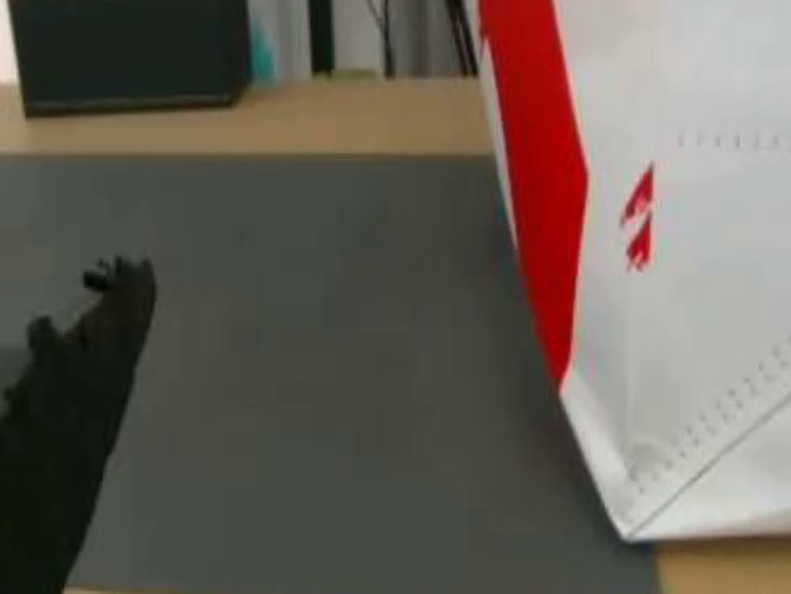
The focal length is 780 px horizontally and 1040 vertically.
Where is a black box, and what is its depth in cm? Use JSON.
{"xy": [108, 36], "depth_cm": 74.7}
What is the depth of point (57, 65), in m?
0.75
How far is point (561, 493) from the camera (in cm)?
31.8
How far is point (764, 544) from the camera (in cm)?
29.1
